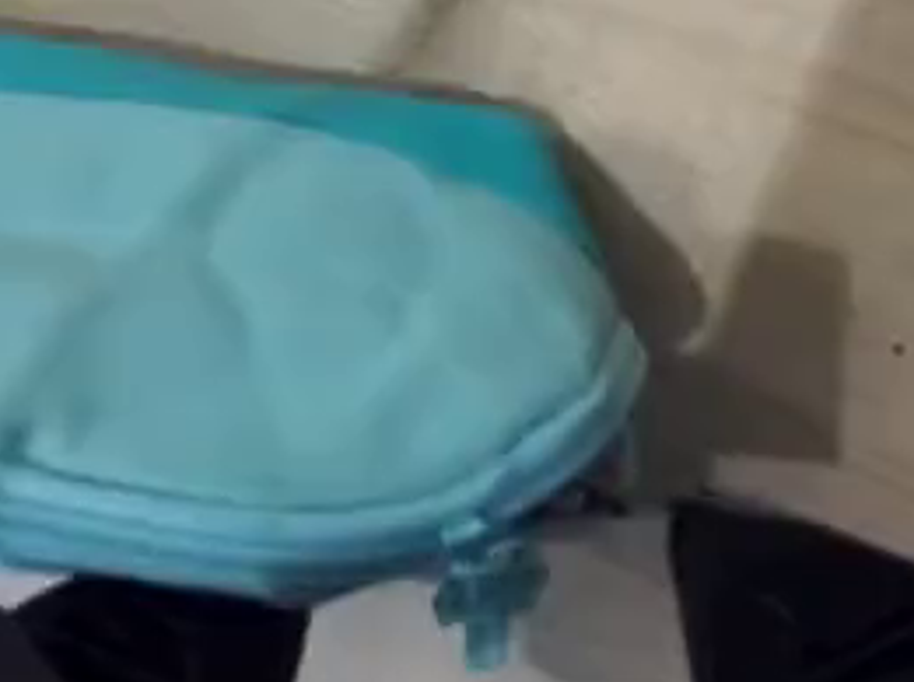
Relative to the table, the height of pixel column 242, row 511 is 8.8 cm.
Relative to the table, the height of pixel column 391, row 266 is 5.5 cm.
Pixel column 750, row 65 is 0.0 cm above the table.
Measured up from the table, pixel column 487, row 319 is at 5.9 cm.
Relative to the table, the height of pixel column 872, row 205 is 0.0 cm.
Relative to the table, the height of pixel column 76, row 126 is 4.2 cm.
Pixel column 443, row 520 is 8.0 cm above the table.
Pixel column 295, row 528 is 8.8 cm above the table.
